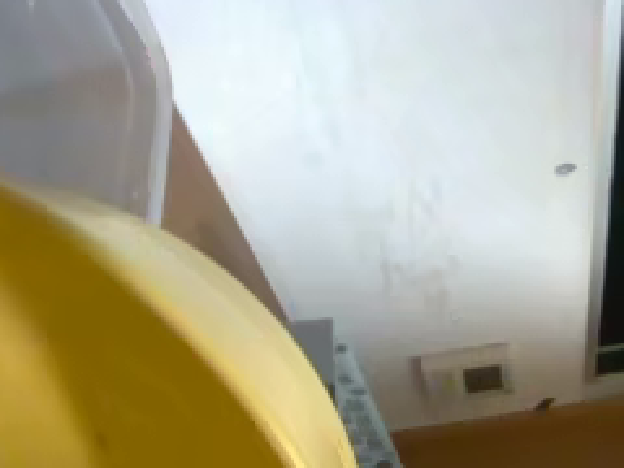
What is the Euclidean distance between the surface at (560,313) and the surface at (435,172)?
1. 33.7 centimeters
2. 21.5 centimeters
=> 1
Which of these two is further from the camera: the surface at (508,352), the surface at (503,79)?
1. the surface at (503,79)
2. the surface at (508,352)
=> 2
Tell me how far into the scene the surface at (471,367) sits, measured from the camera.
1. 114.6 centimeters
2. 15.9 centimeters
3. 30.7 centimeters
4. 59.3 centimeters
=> 1
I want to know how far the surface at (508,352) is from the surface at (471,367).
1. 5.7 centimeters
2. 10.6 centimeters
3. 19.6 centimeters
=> 1
